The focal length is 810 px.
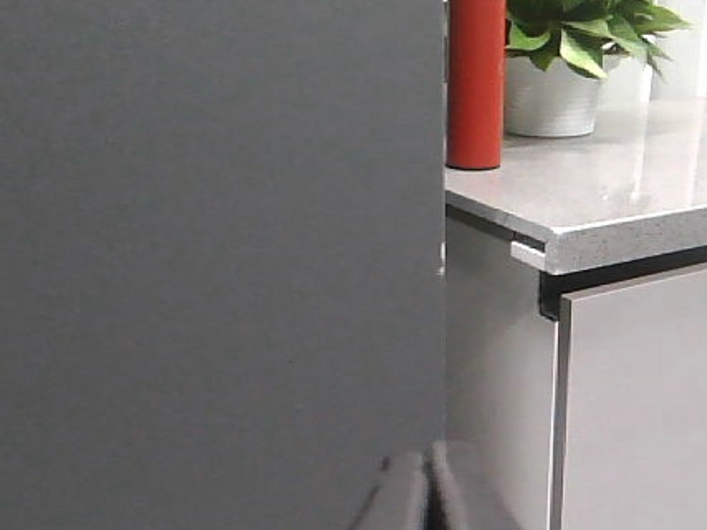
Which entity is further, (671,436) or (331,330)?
(671,436)

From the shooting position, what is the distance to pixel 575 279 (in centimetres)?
80.1

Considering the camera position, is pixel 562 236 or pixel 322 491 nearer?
pixel 322 491

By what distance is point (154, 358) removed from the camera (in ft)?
1.505

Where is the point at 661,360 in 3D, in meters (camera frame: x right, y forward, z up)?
(0.328, 0.838, -0.101)

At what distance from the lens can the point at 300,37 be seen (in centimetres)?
45.5

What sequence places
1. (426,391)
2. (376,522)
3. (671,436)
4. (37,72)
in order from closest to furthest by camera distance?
1. (376,522)
2. (37,72)
3. (426,391)
4. (671,436)

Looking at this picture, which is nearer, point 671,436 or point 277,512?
point 277,512

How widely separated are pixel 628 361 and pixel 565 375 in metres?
0.079

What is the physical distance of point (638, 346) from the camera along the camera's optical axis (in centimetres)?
81.8

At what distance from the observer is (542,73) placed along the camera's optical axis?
1087 millimetres

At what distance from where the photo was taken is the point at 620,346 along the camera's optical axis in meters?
0.806

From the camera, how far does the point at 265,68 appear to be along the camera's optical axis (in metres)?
0.450

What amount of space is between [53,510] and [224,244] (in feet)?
0.545

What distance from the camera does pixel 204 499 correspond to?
19.32 inches

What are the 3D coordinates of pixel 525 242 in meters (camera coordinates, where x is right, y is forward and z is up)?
(0.172, 0.799, 0.023)

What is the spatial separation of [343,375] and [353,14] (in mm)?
219

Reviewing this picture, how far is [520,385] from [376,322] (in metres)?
0.383

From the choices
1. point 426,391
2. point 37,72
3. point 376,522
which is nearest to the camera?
point 376,522

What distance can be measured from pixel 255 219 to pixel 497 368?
1.595 feet

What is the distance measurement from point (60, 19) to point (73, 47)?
0.013 meters

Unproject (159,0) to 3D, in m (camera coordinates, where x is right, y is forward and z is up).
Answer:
(-0.094, 0.414, 0.129)

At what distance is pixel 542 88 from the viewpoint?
42.93 inches
